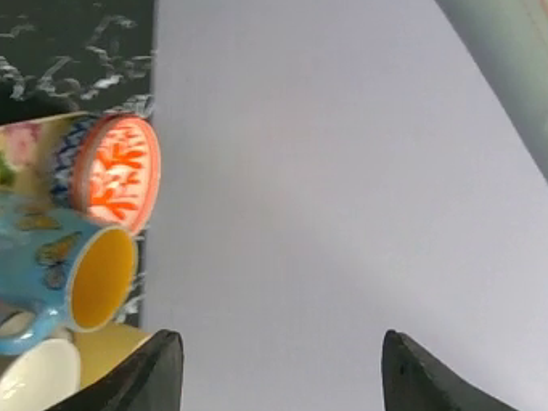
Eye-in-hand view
- The spot at (x=325, y=146) from the spot at (x=343, y=347), distance in cm?
- Somewhere around 24 centimetres.
- What's the length of the vector from the spot at (x=421, y=15) to the spot at (x=274, y=45) in cm?
- Close to 15 centimetres.
- How far apart are the spot at (x=376, y=265) and the spot at (x=151, y=400) in real space, point to point in cm?
- Best guess: 58 centimetres.
- Which is nearest the camera out of the spot at (x=421, y=15) and the spot at (x=222, y=81)?
- Should be the spot at (x=421, y=15).
- Is the spot at (x=343, y=347) located more distant from the camera compared to the spot at (x=151, y=400)? Write 1 for yes and 0 for no.
- 1
- From the camera, how far is the spot at (x=274, y=45) in cm?
- Looks like 64 centimetres.
- Quick one: depth of the spot at (x=325, y=146) in cm?
- The spot at (x=325, y=146) sits about 65 centimetres away.
- camera to the spot at (x=376, y=265) distance pls
[cm]
- The depth is 67 centimetres.
